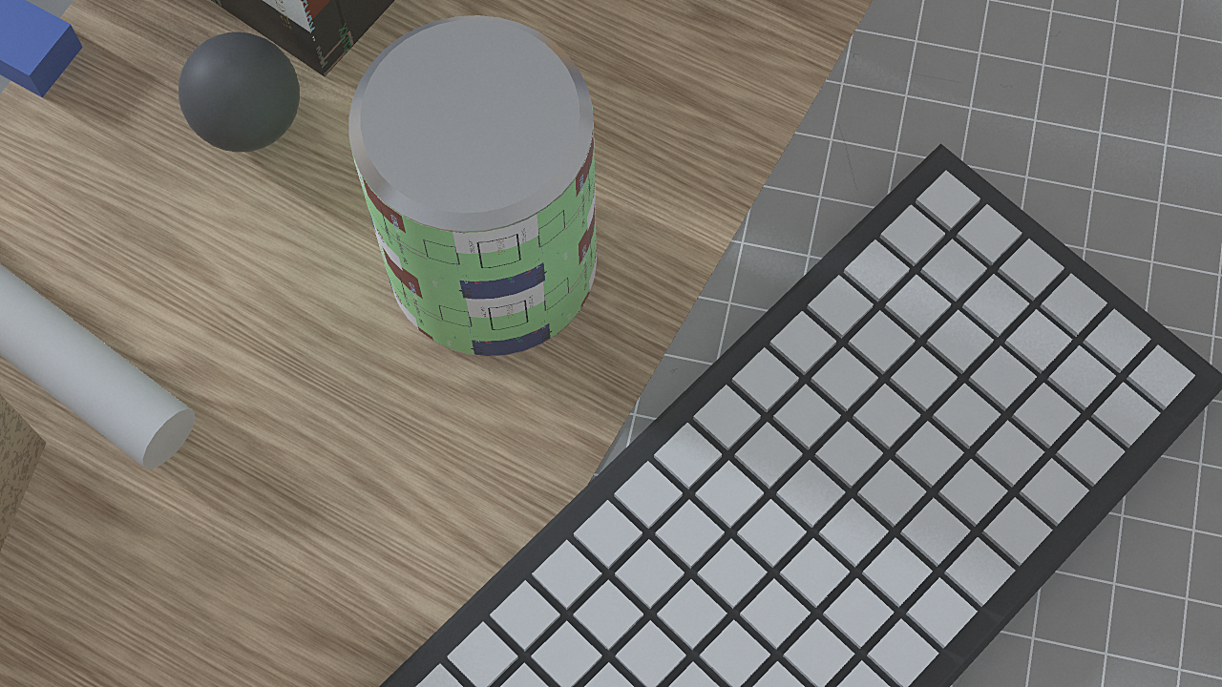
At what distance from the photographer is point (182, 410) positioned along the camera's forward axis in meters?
0.588

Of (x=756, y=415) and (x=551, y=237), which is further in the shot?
(x=756, y=415)

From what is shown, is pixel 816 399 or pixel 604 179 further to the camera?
pixel 604 179

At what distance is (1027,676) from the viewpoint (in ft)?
1.893

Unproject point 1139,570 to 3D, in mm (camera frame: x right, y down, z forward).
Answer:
(177, 76, 590)

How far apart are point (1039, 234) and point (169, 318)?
1.012 feet

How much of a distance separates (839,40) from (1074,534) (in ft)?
0.682

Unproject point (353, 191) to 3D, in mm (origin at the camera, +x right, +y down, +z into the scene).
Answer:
(-94, -55, 642)

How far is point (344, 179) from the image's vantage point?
64.4 cm

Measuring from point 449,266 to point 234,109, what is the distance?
12.1cm

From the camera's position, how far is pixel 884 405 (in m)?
0.593

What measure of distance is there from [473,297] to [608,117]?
120mm

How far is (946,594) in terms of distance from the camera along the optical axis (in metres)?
0.569

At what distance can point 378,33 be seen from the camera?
666mm

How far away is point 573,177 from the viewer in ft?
1.722

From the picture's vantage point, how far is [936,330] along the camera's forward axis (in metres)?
0.606

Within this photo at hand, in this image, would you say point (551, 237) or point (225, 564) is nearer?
point (551, 237)
